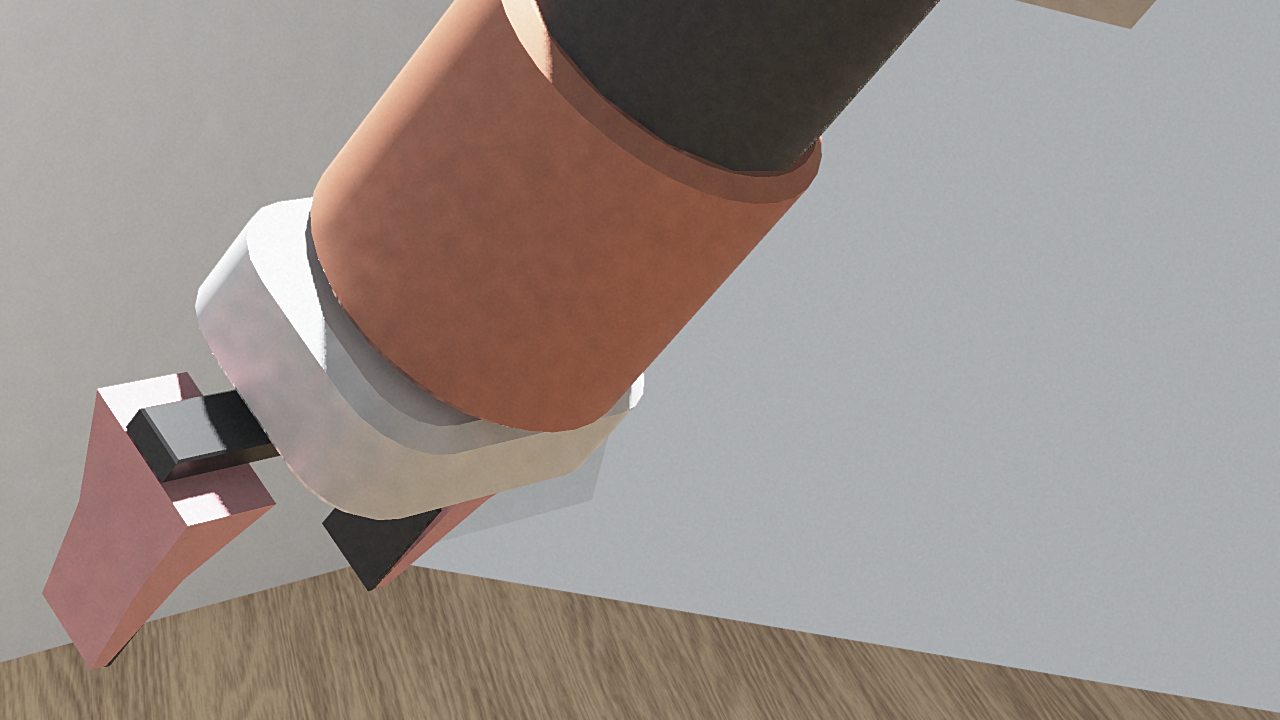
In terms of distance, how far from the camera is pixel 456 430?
502 millimetres

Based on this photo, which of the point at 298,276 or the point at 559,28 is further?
the point at 298,276

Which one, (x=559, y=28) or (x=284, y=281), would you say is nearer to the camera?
(x=559, y=28)

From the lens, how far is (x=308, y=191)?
3982 millimetres

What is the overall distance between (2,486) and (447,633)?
2.678 ft

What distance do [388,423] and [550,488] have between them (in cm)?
437.6

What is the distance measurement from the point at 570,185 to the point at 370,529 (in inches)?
5.68

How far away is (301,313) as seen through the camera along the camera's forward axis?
500 mm

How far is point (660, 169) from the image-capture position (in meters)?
0.468

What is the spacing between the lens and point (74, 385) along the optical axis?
12.096 feet

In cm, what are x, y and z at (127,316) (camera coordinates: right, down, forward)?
(-63.6, -5.4, 373.2)

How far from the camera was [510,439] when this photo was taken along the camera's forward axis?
51.3 centimetres

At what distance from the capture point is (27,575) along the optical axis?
373.5 cm

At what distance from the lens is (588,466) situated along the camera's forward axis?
4.955 meters

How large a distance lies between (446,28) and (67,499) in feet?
10.968

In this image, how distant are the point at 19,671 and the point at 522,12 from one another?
337.8 cm

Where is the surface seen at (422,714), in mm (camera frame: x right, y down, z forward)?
(-284, 463, 3924)

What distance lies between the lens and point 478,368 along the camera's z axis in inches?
19.48

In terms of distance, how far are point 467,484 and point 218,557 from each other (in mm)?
3624

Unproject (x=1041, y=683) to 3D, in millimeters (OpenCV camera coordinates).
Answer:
(623, 502, 4667)
